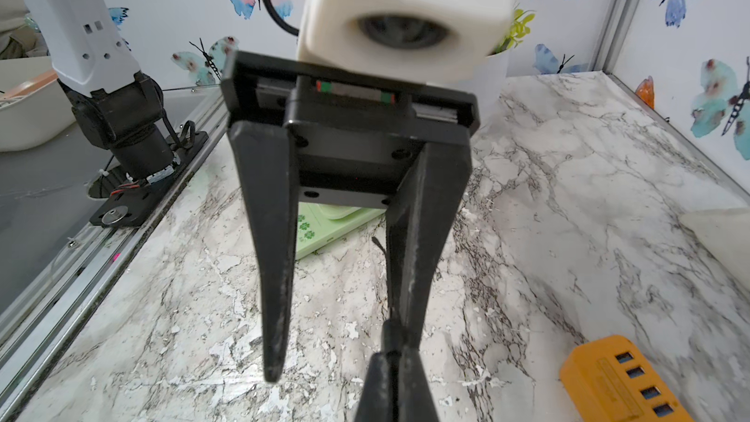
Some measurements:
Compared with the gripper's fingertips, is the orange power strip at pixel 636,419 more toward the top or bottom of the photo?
bottom
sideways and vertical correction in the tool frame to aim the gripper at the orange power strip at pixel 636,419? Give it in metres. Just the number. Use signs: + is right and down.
[+0.16, +0.12]
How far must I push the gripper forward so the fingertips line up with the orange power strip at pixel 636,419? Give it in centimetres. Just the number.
6
